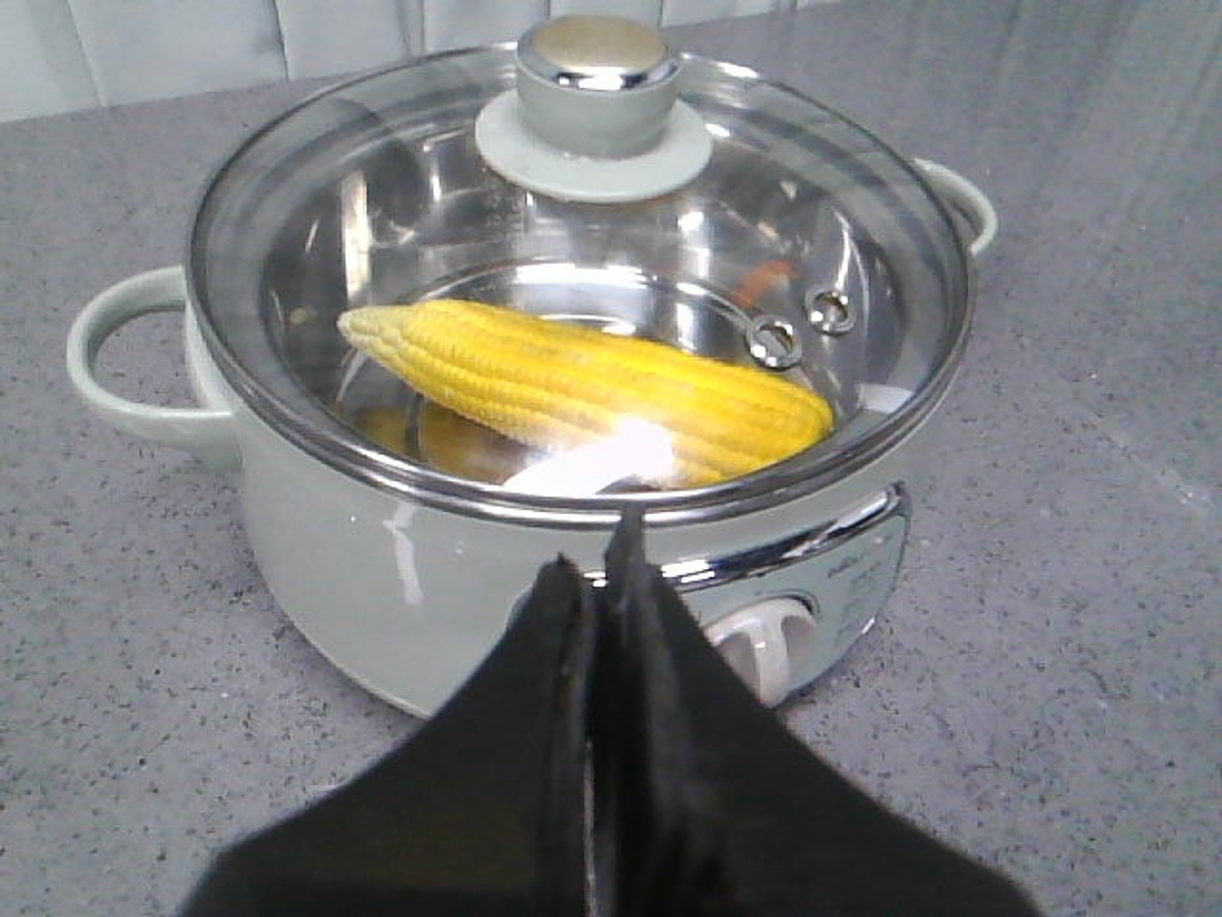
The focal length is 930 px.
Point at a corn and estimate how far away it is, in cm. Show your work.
Pixel: (548, 383)
Endpoints: (565, 448), (596, 332)
Apparent size = √((596 - 565)² + (448 - 332)²) = 120 px
True size ≈ 4.1 cm
Depth = focal length × true size / apparent size = 930 × 4.1 / 120 = 31.8 cm
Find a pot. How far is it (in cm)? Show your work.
Pixel: (587, 176)
Endpoints: (201, 201), (901, 551)
Apparent size = √((901 - 201)² + (551 - 201)²) = 783 px
True size ≈ 23.2 cm
Depth = focal length × true size / apparent size = 930 × 23.2 / 783 = 27.6 cm
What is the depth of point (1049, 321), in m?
0.491
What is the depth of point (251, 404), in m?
0.239
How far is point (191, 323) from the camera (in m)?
0.272
